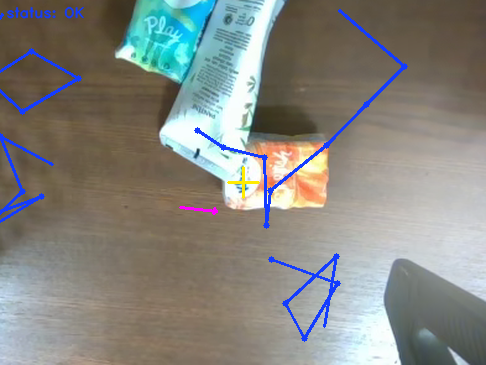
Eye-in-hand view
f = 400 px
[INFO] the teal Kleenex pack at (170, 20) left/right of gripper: Left.
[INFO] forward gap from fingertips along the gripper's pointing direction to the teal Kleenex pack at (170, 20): 21 cm.
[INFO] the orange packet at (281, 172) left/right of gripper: Right.
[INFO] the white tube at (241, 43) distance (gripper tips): 19 cm.
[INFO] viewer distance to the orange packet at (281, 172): 29 cm.
